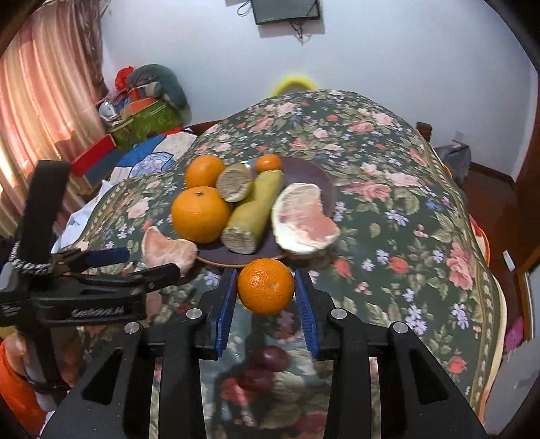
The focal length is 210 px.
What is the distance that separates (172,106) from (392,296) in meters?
1.801

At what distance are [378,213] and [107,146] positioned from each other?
4.044 feet

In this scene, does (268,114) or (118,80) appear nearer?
(268,114)

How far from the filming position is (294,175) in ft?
0.900

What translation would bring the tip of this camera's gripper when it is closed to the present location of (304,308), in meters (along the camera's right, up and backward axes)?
(0.017, -0.001, 0.043)

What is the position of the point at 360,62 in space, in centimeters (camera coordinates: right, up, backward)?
(59.8, 99.3, -89.3)

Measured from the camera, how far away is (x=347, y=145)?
0.380 metres

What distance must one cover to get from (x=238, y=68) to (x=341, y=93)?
1.017m

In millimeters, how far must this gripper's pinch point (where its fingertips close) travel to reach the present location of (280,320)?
47

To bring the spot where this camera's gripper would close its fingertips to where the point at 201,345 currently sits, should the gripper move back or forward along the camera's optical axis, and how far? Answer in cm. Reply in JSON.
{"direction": "back", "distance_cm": 6.7}

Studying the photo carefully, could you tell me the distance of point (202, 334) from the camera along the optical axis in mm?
67

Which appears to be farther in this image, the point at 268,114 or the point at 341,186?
the point at 268,114

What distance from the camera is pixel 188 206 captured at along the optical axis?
199mm

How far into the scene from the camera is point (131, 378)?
40 millimetres

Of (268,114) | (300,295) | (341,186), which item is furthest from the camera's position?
(268,114)

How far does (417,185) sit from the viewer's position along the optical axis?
0.784 feet

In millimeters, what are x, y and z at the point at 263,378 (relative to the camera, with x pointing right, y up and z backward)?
(0, -105, -114)

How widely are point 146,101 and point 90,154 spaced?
0.719 metres

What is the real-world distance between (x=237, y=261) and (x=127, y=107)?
1.603m

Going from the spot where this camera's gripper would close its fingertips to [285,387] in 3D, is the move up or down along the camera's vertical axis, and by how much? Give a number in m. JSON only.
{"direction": "down", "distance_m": 0.080}

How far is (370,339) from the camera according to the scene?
0.202 ft

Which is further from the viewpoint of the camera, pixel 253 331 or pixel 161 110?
pixel 161 110

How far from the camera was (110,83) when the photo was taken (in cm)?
126.9

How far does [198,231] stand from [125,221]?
0.580ft

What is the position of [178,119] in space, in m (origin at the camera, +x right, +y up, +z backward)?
(-0.724, 0.888, -1.503)

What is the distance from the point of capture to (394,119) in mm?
414

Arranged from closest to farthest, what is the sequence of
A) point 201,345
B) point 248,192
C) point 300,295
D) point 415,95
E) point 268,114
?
1. point 201,345
2. point 300,295
3. point 248,192
4. point 268,114
5. point 415,95
